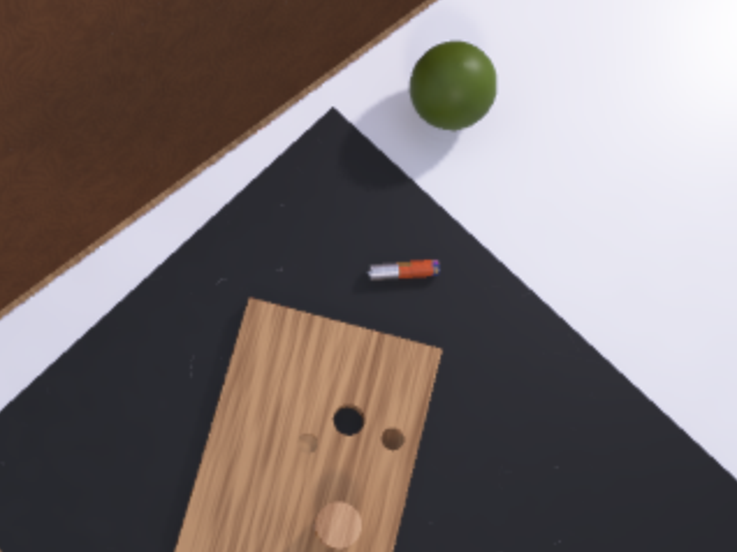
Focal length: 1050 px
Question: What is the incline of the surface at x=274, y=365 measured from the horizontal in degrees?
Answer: 0 degrees

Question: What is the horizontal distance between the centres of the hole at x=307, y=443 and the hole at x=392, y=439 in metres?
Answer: 0.052 m

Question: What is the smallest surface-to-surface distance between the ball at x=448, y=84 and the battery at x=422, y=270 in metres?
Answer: 0.085 m

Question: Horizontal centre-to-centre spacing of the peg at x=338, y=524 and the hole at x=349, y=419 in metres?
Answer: 0.065 m

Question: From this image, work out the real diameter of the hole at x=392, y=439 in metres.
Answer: 0.014 m

